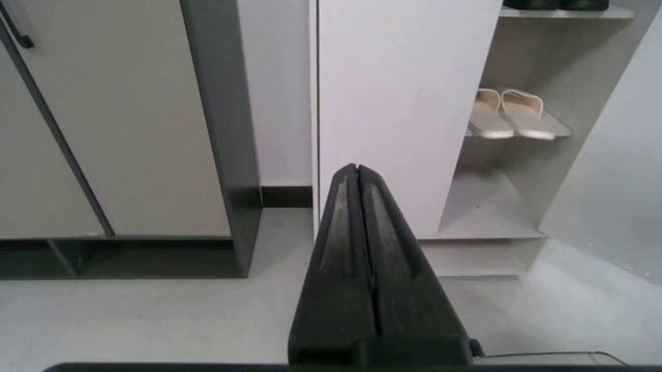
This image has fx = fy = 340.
Input: Can you tell if point 72,117 is closer to the camera than point 548,185? Yes or no?
Output: Yes.
Input: distance camera point 280,231
Tell me briefly.
Output: Roughly 889 millimeters from the viewpoint.
Input: Depth of point 30,43 from the viewer? Tell me briefly.
Output: 463 millimeters or so.
Input: How much further from the camera does point 262,231 appear to be than point 211,187? Answer in a sentence.
Output: Point 262,231 sits 267 millimeters further back.
Input: How far is point 484,305 from me, looking through this camera? Tell me briefly.
Output: Approximately 761 millimeters.
